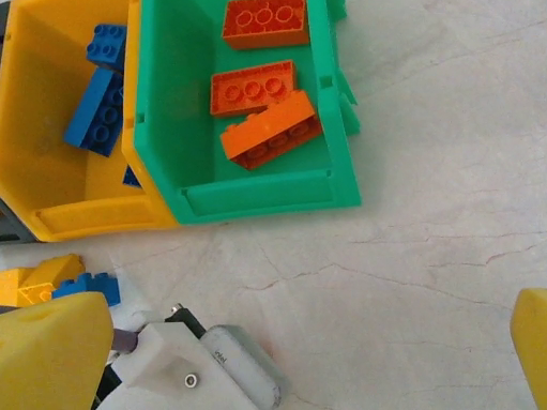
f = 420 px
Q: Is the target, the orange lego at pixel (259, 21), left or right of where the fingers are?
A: Left.
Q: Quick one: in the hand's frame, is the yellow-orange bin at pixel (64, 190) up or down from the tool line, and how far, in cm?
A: Down by 9.6 cm.
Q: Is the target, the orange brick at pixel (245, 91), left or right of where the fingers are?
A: Left.
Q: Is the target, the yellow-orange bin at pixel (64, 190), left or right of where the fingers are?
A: Left.
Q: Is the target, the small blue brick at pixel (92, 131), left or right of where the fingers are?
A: Left.
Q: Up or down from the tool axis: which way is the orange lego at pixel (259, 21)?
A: Up.
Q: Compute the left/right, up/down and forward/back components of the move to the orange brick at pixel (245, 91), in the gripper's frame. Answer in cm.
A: Left by 4.5 cm, down by 2.2 cm, forward by 22.7 cm.
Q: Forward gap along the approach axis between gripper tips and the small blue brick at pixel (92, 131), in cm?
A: About 23.1 cm.
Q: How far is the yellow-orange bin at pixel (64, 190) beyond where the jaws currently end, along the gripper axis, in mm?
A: About 210 mm.
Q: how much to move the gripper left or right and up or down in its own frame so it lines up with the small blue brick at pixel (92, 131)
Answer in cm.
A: Left by 16.6 cm, down by 5.5 cm.
